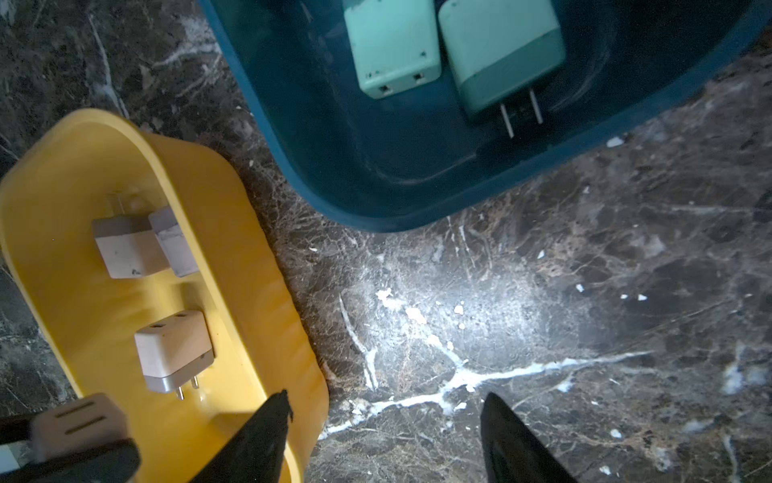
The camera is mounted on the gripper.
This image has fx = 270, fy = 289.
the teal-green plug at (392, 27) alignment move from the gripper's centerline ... 3 millimeters right; 115 millimeters up
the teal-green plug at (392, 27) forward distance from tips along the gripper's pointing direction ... 86 millimeters
